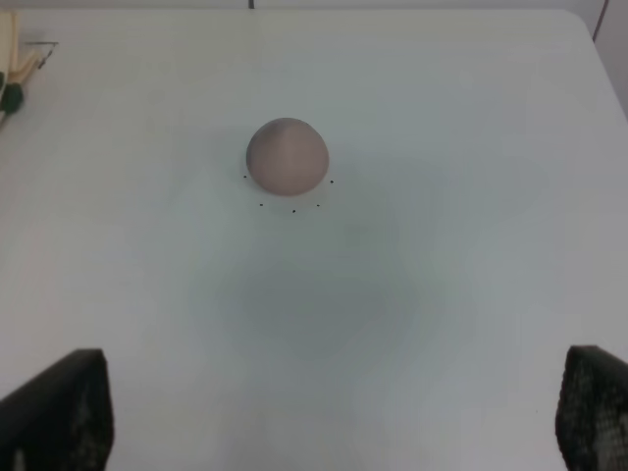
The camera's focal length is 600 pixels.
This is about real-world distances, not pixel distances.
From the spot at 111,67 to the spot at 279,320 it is 13.9 inches.
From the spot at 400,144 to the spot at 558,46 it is 9.3 inches.
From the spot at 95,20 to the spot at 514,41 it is 17.9 inches.
